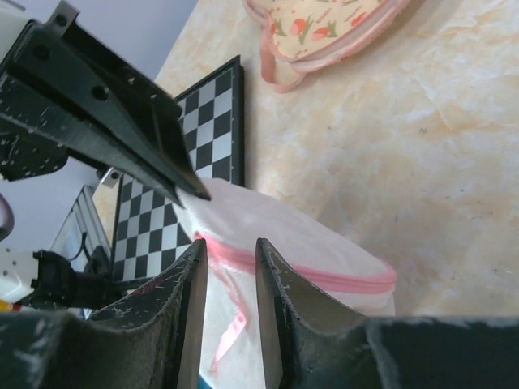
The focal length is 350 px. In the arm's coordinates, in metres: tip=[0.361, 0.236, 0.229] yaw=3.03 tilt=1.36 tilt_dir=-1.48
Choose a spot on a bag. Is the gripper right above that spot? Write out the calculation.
Bag: pixel (244, 216)
Spot straight below the gripper: (401, 296)
Error right in the picture ≈ -0.020 m
Error up in the picture ≈ 0.026 m
Picture right, in the arm's axes = (cos(yaw), sin(yaw)) = (cos(3.03), sin(3.03)) = (-0.994, 0.111)
Picture up, in the arm's axes = (-sin(yaw), cos(yaw)) = (-0.111, -0.994)
Move = error right × picture right + error up × picture up = -0.020 × (-0.994, 0.111) + 0.026 × (-0.111, -0.994) = (0.017, -0.028) m
Target = tip + move = (0.361, 0.236) + (0.017, -0.028) = (0.378, 0.208) m
Length of the move = √(0.017² + (-0.028)²) = 0.033 m
Lined up (within 0.02 m)? 0.033 ≥ 0.02, so no
